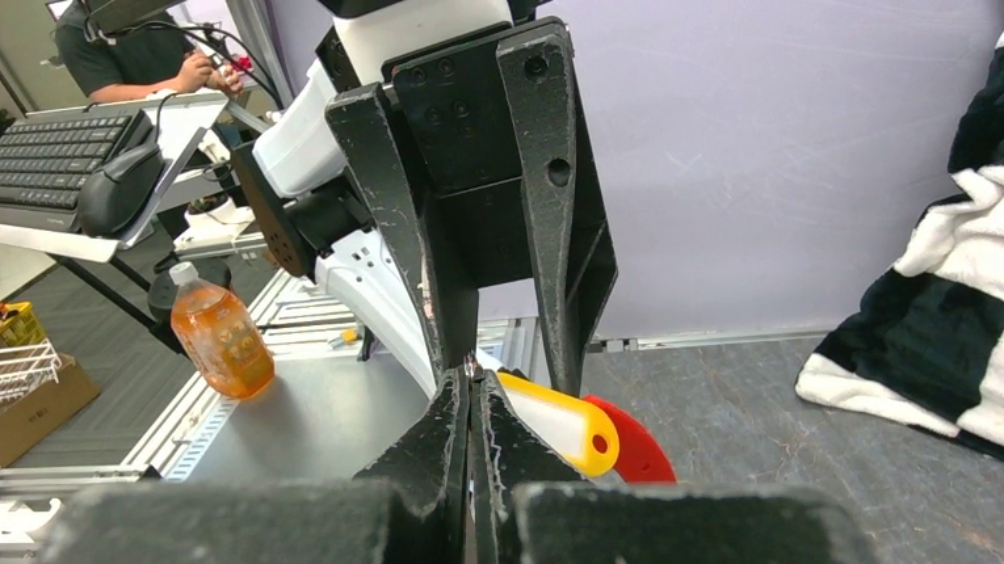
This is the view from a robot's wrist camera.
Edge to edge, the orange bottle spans 94 millimetres.
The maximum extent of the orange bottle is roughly 200 millimetres.
